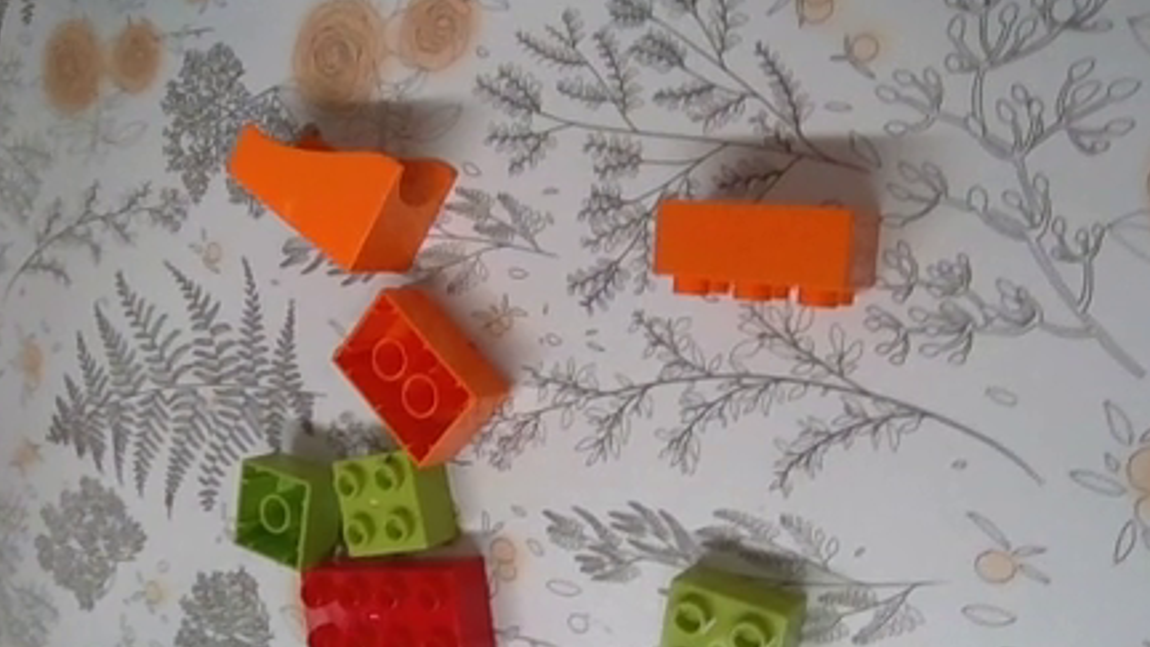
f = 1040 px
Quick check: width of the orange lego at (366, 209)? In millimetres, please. 31
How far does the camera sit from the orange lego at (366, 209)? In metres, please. 0.32
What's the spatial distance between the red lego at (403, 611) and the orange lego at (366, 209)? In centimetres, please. 13
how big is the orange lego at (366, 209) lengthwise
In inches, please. 3
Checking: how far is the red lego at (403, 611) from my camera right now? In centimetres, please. 33
